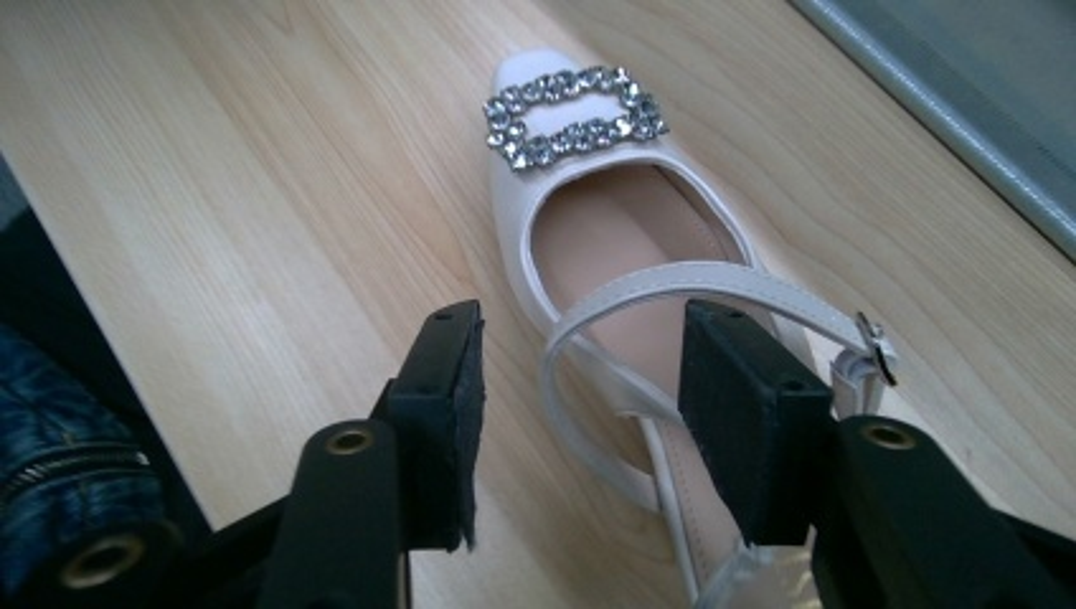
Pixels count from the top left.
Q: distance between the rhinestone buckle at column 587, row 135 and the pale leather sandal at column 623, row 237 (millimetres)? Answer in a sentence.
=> As the crow flies, the rhinestone buckle at column 587, row 135 to the pale leather sandal at column 623, row 237 is 50 mm.
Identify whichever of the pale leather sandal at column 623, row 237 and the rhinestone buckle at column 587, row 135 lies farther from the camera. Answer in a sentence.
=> Out of the pale leather sandal at column 623, row 237 and the rhinestone buckle at column 587, row 135, the one further from the camera is the pale leather sandal.
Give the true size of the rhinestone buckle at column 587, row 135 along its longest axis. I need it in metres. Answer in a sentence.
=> A ruler laid along the rhinestone buckle at column 587, row 135 would read about 0.055 m.
